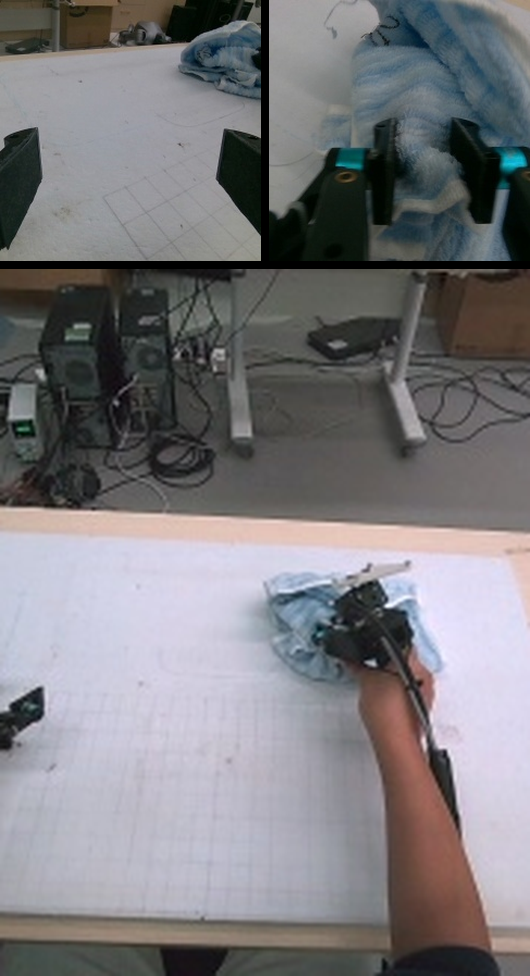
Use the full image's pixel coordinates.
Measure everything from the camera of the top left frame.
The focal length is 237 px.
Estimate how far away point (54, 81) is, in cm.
30.1
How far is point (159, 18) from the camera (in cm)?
282.1
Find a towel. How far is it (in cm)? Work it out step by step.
Pixel: (228, 62)
Endpoints: (229, 92), (259, 28)
Span in the image = sqrt((259 - 229)^2 + (92 - 28)^2) = 71 px
Physical span: about 9.9 cm
Depth = focal length * physical span / span in the image = 237 * 9.9 / 71 = 33.0 cm
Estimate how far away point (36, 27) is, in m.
1.795
